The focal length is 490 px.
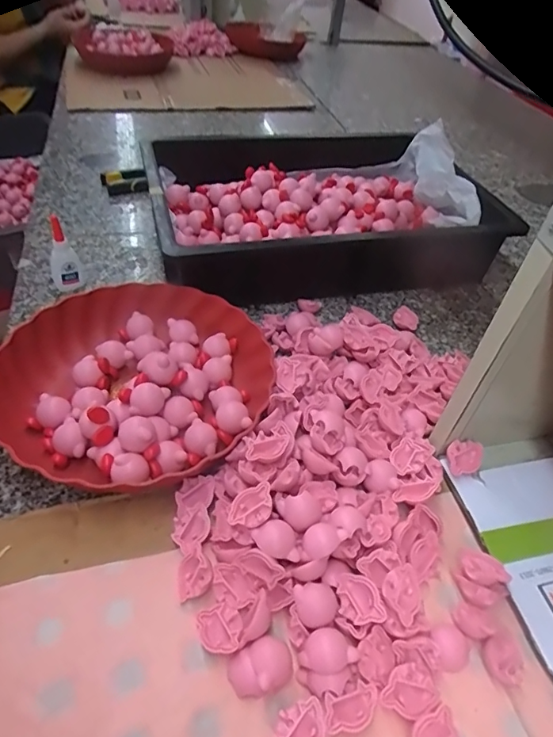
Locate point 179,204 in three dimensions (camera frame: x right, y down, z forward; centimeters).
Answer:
(-12.2, -20.6, 61.4)

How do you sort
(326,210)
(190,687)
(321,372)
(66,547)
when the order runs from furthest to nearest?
1. (326,210)
2. (321,372)
3. (66,547)
4. (190,687)

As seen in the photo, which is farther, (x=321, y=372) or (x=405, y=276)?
(x=405, y=276)

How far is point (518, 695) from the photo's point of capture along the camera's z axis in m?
0.314

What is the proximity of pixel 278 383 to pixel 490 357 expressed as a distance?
6.94 inches

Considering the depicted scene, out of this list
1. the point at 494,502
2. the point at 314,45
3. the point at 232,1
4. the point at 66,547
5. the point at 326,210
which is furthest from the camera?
the point at 314,45

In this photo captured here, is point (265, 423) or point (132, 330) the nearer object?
point (265, 423)

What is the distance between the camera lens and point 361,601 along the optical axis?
32.2 cm

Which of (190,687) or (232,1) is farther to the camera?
(232,1)

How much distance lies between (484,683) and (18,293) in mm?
565

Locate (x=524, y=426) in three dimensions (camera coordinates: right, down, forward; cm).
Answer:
(22.4, 5.3, 44.2)

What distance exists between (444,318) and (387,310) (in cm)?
7.0

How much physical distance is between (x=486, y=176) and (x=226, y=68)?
69.2 cm

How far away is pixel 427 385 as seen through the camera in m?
0.473

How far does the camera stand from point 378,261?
574 mm

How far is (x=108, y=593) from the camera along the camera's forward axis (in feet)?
1.098

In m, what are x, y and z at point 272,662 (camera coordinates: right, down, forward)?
(-0.002, 0.181, 0.301)

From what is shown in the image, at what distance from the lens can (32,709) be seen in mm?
286

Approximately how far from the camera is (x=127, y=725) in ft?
0.930

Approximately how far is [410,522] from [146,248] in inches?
18.21

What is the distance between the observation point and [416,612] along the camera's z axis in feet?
1.048

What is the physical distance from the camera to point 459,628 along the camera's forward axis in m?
0.332

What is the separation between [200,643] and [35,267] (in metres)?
0.473
